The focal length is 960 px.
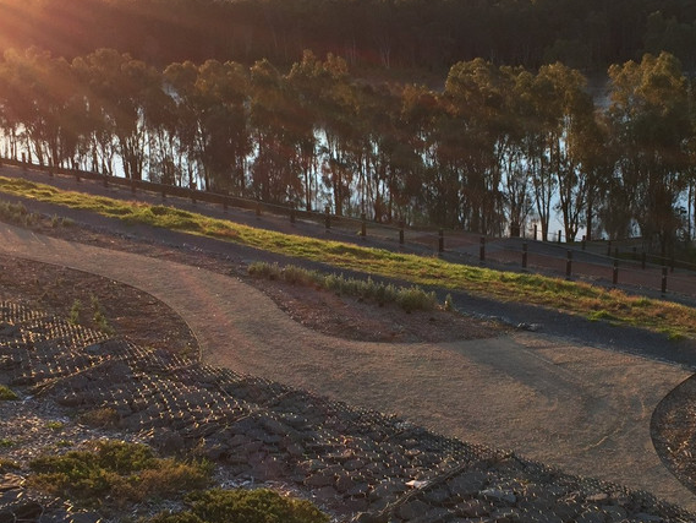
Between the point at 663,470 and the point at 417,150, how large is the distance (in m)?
39.8

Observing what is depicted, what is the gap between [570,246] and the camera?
132ft

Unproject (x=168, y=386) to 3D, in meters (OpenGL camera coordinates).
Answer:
(-2.36, -1.64, -12.64)

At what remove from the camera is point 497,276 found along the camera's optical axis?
83.9ft

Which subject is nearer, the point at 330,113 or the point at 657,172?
the point at 657,172

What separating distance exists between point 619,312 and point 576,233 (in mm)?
32967

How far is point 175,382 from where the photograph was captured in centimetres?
1294

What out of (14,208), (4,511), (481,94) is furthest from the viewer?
(481,94)

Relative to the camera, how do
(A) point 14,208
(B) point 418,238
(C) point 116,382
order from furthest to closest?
1. (B) point 418,238
2. (A) point 14,208
3. (C) point 116,382

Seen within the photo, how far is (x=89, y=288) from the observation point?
19849 mm

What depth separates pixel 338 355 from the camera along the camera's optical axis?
15.8 meters

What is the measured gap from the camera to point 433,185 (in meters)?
51.9

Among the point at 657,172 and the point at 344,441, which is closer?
the point at 344,441

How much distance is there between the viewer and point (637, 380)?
1501 centimetres

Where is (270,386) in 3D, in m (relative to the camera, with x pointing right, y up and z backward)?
(-1.07, -1.75, -13.36)

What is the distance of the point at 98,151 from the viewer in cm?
7162

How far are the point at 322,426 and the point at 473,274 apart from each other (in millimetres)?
14454

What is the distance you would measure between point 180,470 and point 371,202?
4755 cm

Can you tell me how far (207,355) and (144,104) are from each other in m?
47.3

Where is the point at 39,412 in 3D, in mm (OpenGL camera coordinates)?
(-3641, -1786, -11455)

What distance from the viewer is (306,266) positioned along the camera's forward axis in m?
24.7

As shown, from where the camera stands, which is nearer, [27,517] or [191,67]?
[27,517]

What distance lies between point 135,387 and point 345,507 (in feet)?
13.6
